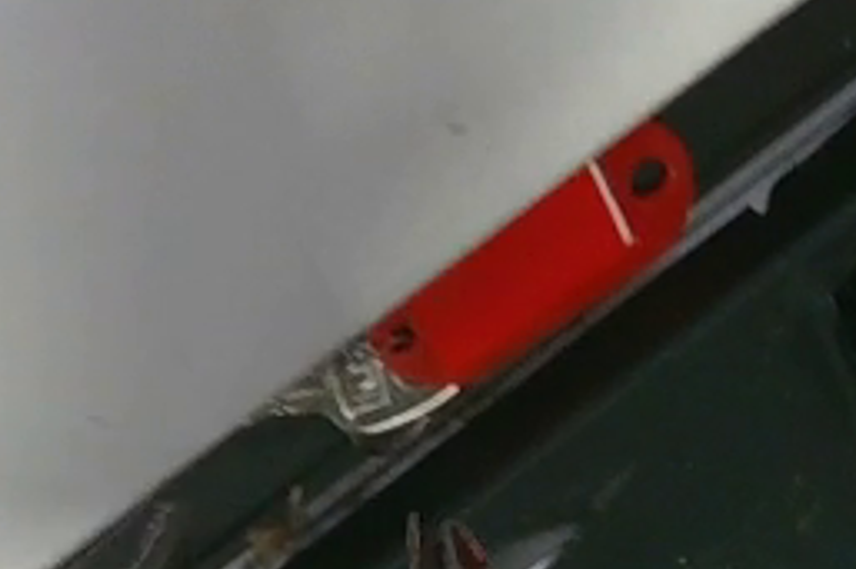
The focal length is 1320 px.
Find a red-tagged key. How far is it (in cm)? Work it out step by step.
Position in the image: (601, 227)
Edges: (401, 378), (688, 162)
Apparent size = √((688 - 401)² + (378 - 162)²) = 359 px
Actual size ≈ 4.5 cm
Distance = focal length × actual size / apparent size = 1320 × 4.5 / 359 = 16.5 cm
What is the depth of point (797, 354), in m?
0.18
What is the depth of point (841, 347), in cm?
17.9
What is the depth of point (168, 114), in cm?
13.6
